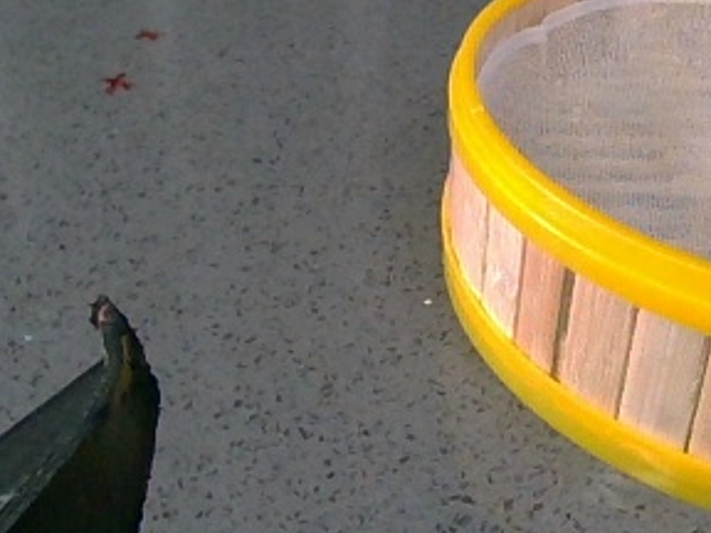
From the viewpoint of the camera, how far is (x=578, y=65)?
34.4 centimetres

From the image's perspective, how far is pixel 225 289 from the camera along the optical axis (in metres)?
0.307

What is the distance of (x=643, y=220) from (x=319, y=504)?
0.121 m

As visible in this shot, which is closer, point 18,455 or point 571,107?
point 18,455

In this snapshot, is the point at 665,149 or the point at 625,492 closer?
the point at 625,492

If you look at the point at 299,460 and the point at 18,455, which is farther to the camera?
the point at 299,460

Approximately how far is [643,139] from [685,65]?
55mm

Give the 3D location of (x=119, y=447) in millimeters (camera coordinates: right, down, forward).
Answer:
(-21, 16, 93)

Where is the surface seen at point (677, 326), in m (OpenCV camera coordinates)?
(0.070, 0.013, 0.210)

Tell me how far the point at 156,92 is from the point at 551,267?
0.235m

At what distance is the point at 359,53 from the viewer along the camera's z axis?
439mm

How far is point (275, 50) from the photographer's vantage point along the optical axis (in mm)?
443

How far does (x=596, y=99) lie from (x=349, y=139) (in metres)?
0.097

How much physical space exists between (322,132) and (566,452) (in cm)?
18.0

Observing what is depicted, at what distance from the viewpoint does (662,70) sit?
1.150 ft

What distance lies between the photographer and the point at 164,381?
0.277m

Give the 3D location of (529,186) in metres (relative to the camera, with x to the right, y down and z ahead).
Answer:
(0.042, -0.019, 0.232)

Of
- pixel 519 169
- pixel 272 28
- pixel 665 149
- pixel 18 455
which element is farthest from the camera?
pixel 272 28

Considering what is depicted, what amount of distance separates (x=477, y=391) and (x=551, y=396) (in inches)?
1.00

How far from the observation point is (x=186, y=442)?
0.846 ft

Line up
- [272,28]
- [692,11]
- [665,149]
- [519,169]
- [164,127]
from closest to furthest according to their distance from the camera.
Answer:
[519,169], [665,149], [692,11], [164,127], [272,28]

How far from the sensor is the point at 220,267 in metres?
0.316

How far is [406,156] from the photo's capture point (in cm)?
36.8
